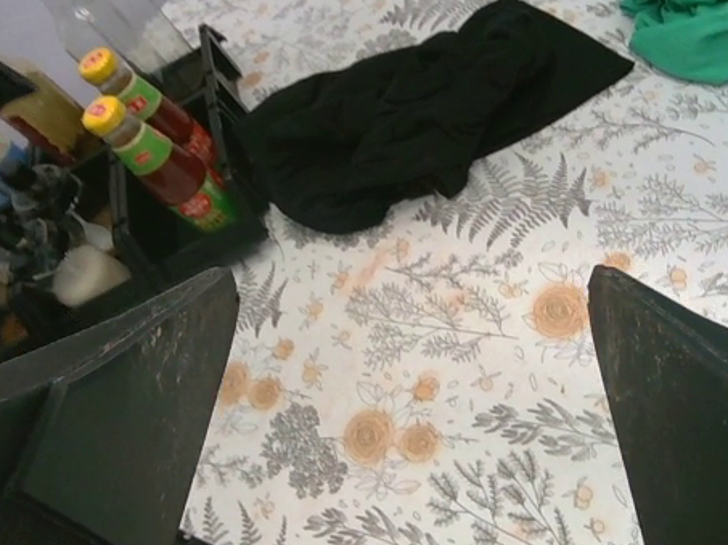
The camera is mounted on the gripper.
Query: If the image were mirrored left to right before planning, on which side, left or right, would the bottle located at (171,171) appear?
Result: right
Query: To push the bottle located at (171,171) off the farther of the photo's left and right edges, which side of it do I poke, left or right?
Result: left
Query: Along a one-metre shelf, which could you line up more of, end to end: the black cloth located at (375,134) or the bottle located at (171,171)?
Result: the bottle
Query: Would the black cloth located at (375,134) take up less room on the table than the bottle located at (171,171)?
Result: no
